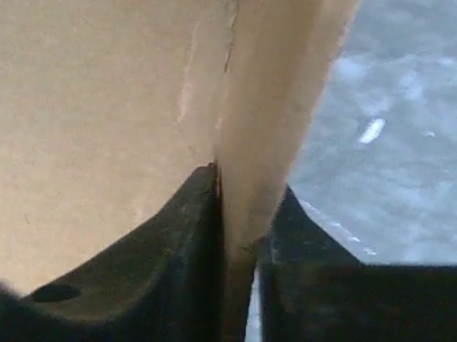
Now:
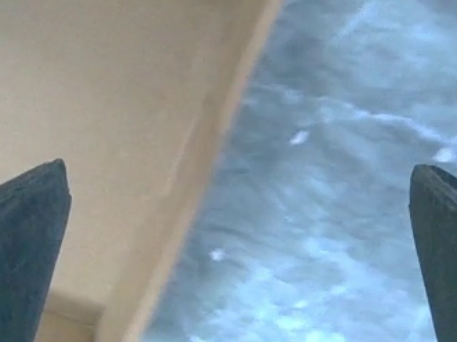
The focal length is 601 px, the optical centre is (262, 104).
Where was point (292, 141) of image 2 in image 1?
[359, 139]
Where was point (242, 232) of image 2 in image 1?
hidden
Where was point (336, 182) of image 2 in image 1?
[435, 184]
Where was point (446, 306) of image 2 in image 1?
on the gripper
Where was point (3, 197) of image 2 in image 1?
on the gripper
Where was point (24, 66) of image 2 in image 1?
out of view
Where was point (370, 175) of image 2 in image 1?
out of view
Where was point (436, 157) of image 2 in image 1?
out of view
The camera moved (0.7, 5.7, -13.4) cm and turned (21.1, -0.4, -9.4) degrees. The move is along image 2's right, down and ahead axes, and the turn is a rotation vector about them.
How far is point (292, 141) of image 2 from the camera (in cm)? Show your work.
Match in image 1: (359, 139)
Lens distortion: small
With the camera's turn undone = (359, 139) rotated by (-21.1, 0.4, 9.4) degrees = (346, 394)
Shift in y = 394 - 141 = 253 px
Pixels from centre = 394 - 104 = 290 px
Depth = (focal length · move down - pixels from centre · move ahead) / shift = (601 · 5.7 - 290 · (-13.4)) / 253 = (3425.7 - (-3886)) / 253 = 7311.7 / 253 = 28.9 cm
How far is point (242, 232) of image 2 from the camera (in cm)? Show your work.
Match in image 1: hidden, so can't triangulate
Depth by eye ≈ 28.3 cm
